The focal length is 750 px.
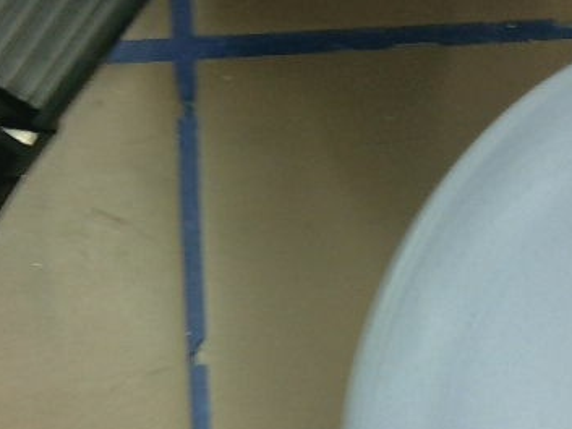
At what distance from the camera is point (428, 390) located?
18.3 centimetres

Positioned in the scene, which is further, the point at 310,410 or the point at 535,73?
the point at 310,410

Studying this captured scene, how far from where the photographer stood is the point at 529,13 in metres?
0.358

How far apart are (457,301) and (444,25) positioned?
205 millimetres

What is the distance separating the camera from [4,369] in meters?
0.362

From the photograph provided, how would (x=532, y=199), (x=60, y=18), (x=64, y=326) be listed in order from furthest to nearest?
1. (x=64, y=326)
2. (x=60, y=18)
3. (x=532, y=199)

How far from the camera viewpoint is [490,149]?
0.160m

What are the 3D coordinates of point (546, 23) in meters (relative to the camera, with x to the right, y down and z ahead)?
(0.125, -0.091, 0.361)

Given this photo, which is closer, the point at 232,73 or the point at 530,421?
the point at 530,421

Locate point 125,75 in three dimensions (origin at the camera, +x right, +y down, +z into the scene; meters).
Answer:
(-0.070, -0.061, 0.330)

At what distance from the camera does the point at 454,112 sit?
0.366m

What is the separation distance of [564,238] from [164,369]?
24.5 centimetres

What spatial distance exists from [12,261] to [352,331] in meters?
0.173

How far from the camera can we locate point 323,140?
35.8 cm

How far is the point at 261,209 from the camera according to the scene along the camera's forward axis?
363 mm

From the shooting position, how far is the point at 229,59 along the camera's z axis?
0.337m

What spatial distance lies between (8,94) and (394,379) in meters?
0.208

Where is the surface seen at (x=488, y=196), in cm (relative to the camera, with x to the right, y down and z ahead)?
(4.6, -0.4, 17.1)

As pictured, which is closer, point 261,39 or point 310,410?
point 261,39

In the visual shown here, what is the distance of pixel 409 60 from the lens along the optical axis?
0.353 meters

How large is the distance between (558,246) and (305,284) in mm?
204

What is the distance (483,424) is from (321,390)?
21.9cm

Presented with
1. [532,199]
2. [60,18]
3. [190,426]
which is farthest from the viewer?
[190,426]
